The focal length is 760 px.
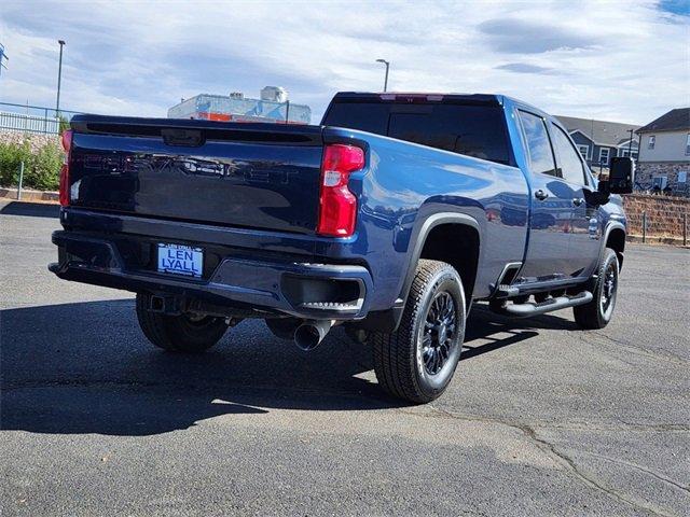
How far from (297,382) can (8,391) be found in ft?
5.82

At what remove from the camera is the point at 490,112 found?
5.97 metres

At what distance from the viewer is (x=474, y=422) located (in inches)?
178

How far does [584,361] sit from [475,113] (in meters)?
2.32

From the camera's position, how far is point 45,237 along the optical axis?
11.9 m

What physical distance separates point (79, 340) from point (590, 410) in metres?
3.71

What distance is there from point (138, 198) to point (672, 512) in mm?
3197

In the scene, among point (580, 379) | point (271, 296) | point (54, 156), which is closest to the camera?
point (271, 296)

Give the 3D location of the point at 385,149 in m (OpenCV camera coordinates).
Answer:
(0.22, -0.59, 4.05)

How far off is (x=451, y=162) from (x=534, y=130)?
6.53 ft

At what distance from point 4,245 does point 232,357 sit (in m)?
6.41

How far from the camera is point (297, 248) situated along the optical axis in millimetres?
3857

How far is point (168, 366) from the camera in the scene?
5223mm

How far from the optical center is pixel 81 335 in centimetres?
588

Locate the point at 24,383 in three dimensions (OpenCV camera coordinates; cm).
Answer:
(-192, 75, 453)

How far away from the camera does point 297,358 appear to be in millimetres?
5746

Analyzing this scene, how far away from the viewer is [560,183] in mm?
6508

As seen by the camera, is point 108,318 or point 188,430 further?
point 108,318

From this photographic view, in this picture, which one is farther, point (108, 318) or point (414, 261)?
point (108, 318)

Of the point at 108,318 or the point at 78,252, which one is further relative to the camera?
the point at 108,318

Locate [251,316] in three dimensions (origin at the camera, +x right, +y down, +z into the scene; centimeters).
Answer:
(-51, 32, 414)

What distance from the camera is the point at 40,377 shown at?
4680mm

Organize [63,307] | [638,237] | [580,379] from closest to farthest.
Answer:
1. [580,379]
2. [63,307]
3. [638,237]
